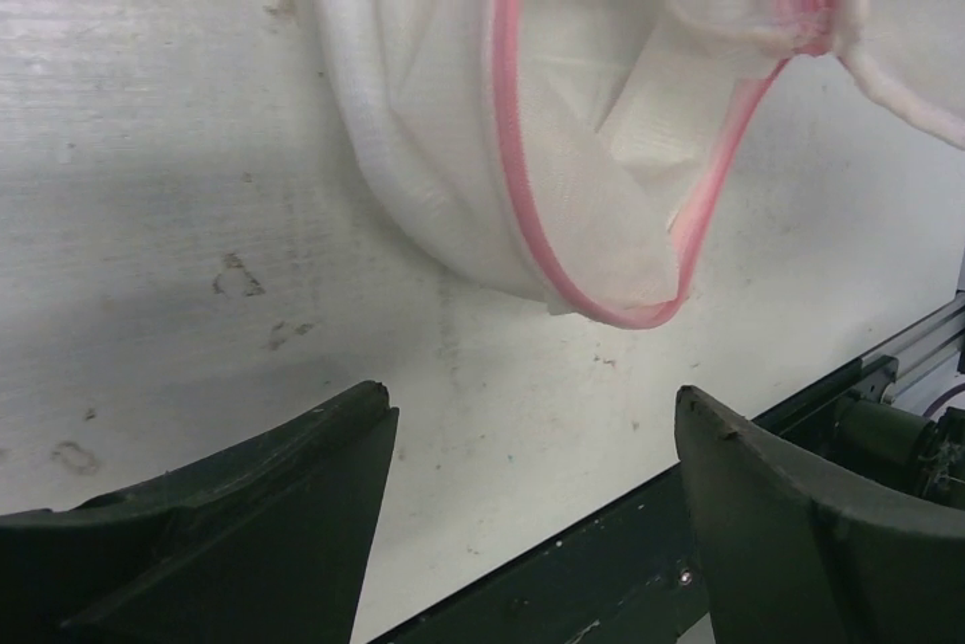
Question: depth from camera for the laundry bag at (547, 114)
(1) 14.5 centimetres
(2) 8.6 centimetres
Answer: 1

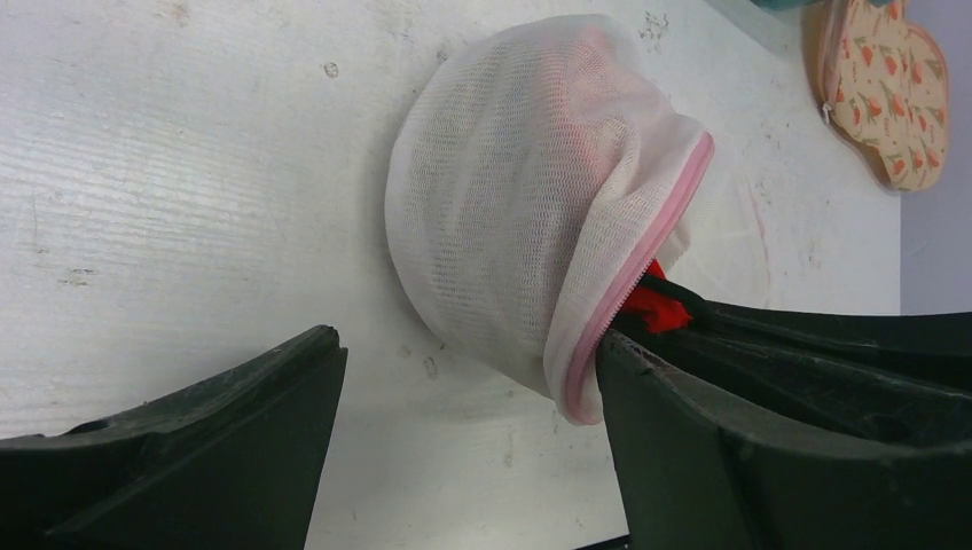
Question: depth from camera for the pink zipper at (636, 266)
(1) 14.1 centimetres
(2) 8.3 centimetres
Answer: 1

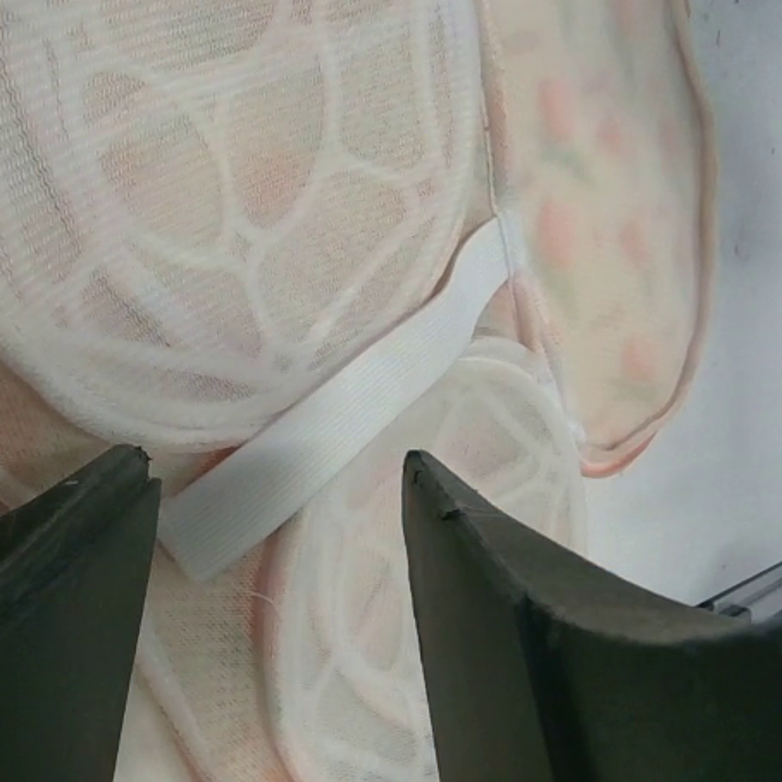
Question: depth from camera for the white strap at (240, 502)
(1) 19.6 centimetres
(2) 9.1 centimetres
(3) 13.4 centimetres
Answer: 1

